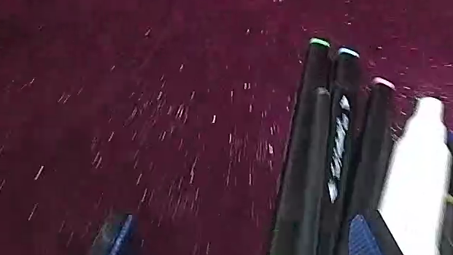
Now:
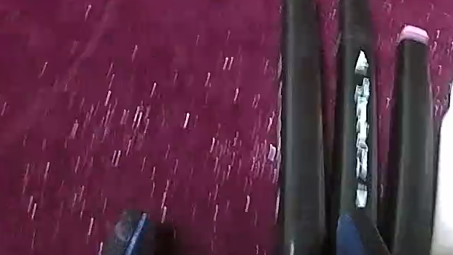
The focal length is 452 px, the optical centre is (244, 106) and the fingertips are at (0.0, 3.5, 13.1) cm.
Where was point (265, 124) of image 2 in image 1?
[268, 131]
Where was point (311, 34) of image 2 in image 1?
[310, 75]
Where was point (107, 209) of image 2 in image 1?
[152, 170]
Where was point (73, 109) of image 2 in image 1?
[133, 99]
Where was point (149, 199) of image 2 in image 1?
[182, 169]
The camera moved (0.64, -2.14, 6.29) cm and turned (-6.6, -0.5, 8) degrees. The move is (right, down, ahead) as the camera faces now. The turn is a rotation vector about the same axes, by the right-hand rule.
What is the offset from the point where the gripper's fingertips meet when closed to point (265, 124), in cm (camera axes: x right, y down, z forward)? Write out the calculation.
Match in image 1: (268, 131)
Lens distortion: small
Corrected for the turn = (268, 131) rotated by (6.6, 0.5, -8) degrees = (272, 75)
Shift in y = 75 − 124 = -49 px
Pixels from centre = 75 − 106 = -31 px
Depth = (focal length × move down − pixels from centre × move ahead) / shift = (452 × (-2.14) − (-31) × 6.29) / (-49) = (-967.28 − (-194.99)) / (-49) = -772.29 / (-49) = 15.8 cm
Right of the camera = (x − centre x) × depth / focal length = (265 − 244) × 15.8 / 452 = 0.7 cm
Down from the camera = (y − centre y) × depth / focal length = (124 − 106) × 15.8 / 452 = 0.6 cm
Offset = (right, down, depth) − fingertips = (0.7, 0.6, 15.8) − (0.0, 3.5, 13.1) = (0.7, -2.9, 2.7) cm
Would the fingertips close on that exact spot? no
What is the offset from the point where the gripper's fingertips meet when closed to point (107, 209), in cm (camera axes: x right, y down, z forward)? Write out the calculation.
Match in image 1: (152, 170)
Lens distortion: small
Corrected for the turn = (152, 170) rotated by (6.6, 0.5, -8) degrees = (163, 129)
Shift in y = 129 − 209 = -80 px
Pixels from centre = 129 − 106 = 23 px
Depth = (focal length × move down − pixels from centre × move ahead) / shift = (452 × (-2.14) − 23 × 6.29) / (-80) = (-967.28 − 144.67) / (-80) = -1111.95 / (-80) = 13.9 cm
Right of the camera ≈ -4.4 cm
Down from the camera ≈ 3.3 cm
Offset = (right, down, depth) − fingertips = (-4.4, 3.3, 13.9) − (0.0, 3.5, 13.1) = (-4.4, -0.2, 0.8) cm
Would the fingertips close on that exact spot? maybe
